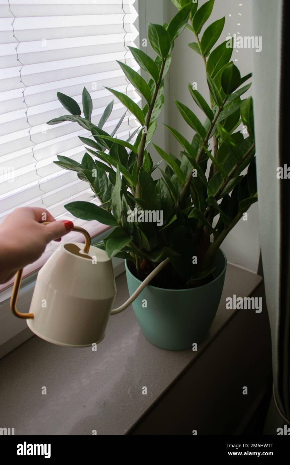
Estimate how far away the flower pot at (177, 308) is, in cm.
69.0
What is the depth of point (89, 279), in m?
0.497
